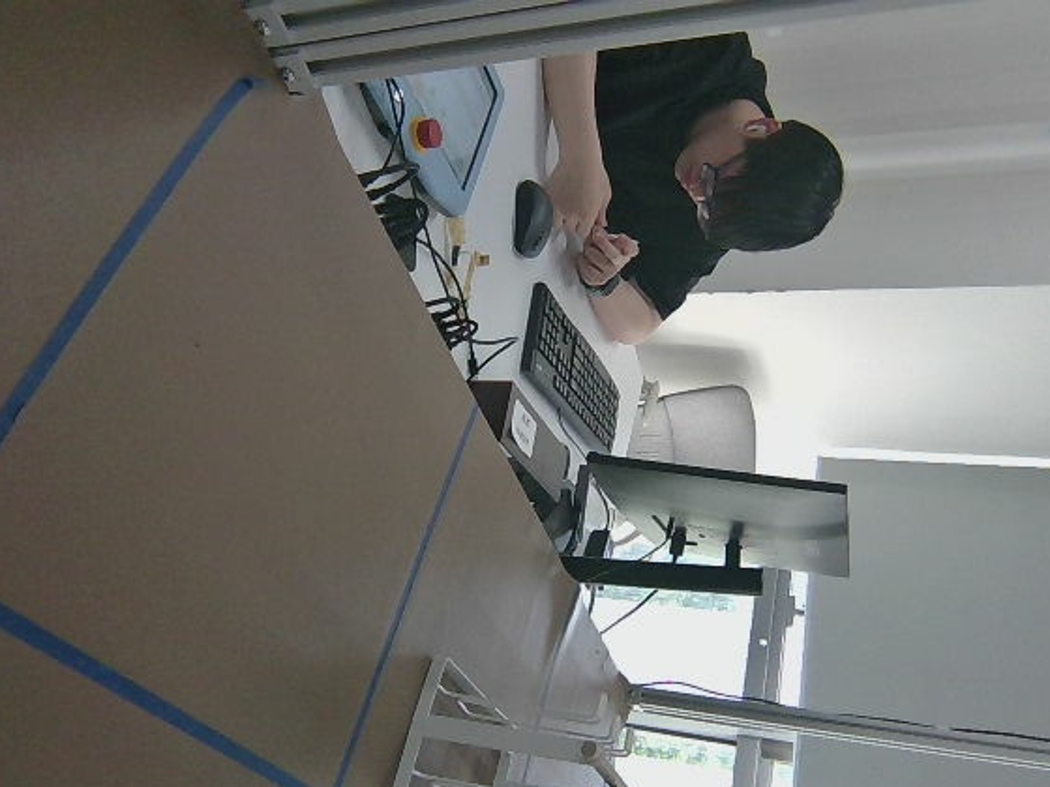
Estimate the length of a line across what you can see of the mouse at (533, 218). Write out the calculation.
Real size ≈ 9.9 cm
Edges: (533, 182), (533, 255)
Apparent size = 255 - 182 = 73 px
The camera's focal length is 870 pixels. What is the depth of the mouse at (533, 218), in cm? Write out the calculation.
Distance = focal length × real size / apparent size = 870 × 9.9 / 73 = 118.0 cm
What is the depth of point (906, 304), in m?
2.257
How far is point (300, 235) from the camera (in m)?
0.607
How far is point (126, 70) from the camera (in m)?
0.463
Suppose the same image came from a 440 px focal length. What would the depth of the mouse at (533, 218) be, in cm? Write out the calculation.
Distance = focal length × real size / apparent size = 440 × 9.9 / 73 = 59.7 cm
